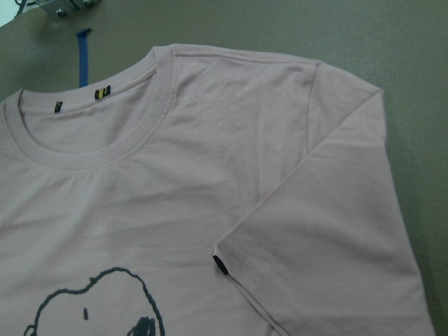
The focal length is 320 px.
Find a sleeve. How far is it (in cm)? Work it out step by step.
Location: (319, 257)
Edges: (227, 232), (395, 196)
Size in pixels = sqrt((395 - 227)^2 + (232 - 196)^2) = 172 px
Real size: about 11.7 cm
Distance = focal length * real size / size in pixels = 320 * 11.7 / 172 = 21.8 cm
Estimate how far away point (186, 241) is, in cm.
24.5
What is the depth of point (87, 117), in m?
0.306
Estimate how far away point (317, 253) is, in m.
0.218
